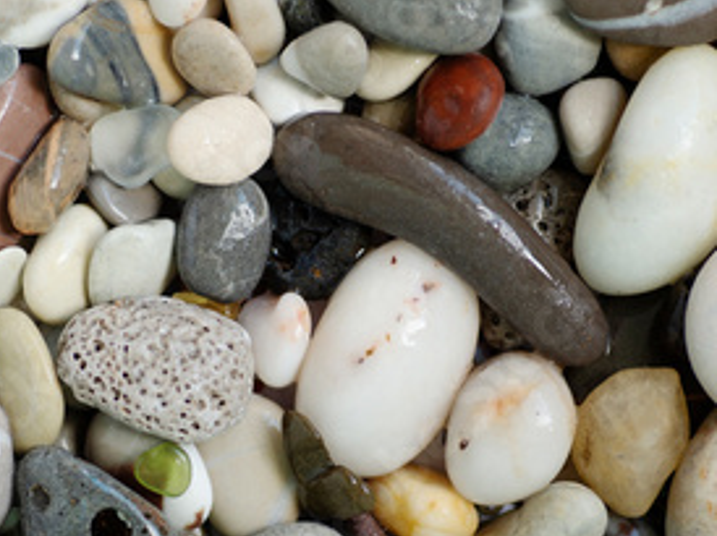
**How long is the elongated brown stone at <443, 226>? Tell me briefly.**
Around 63 mm, longest side.

